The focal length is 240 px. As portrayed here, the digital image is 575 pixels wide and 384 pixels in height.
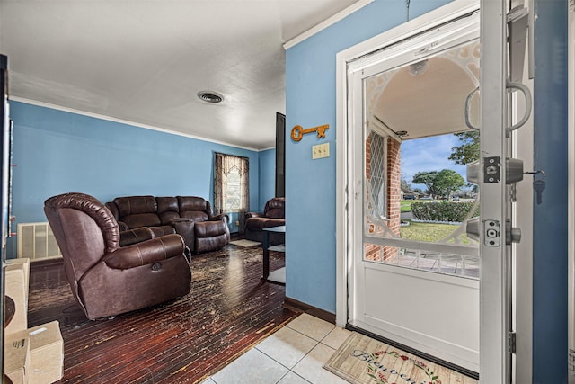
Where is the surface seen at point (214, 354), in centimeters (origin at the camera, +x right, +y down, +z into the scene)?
(-47, 105, 155)

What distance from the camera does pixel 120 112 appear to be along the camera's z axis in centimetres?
410

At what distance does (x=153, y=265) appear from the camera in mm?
2109

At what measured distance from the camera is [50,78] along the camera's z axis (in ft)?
9.50

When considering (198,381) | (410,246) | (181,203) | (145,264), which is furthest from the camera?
(181,203)

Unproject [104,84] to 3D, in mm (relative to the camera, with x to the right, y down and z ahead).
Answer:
(-2307, -1361, 3033)

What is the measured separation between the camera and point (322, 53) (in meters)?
1.96

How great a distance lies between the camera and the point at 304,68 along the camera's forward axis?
208 cm

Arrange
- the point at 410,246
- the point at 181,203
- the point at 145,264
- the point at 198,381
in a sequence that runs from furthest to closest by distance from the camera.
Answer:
the point at 181,203 → the point at 145,264 → the point at 410,246 → the point at 198,381

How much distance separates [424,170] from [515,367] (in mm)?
1049

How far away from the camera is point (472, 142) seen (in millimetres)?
1405

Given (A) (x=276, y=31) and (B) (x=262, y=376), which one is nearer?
(B) (x=262, y=376)

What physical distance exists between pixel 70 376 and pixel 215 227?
3252 millimetres

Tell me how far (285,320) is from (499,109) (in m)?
1.93

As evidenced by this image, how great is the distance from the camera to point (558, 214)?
87 centimetres

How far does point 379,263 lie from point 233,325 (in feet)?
4.04

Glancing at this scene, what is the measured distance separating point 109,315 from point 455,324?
8.25 ft

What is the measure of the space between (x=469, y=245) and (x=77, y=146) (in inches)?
210

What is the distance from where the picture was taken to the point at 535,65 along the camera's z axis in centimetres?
89

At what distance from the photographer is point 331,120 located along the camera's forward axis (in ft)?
6.22

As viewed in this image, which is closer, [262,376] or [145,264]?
[262,376]

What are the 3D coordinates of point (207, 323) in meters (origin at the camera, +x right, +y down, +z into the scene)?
(-0.64, 1.06, 1.94)

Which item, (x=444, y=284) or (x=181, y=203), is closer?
(x=444, y=284)
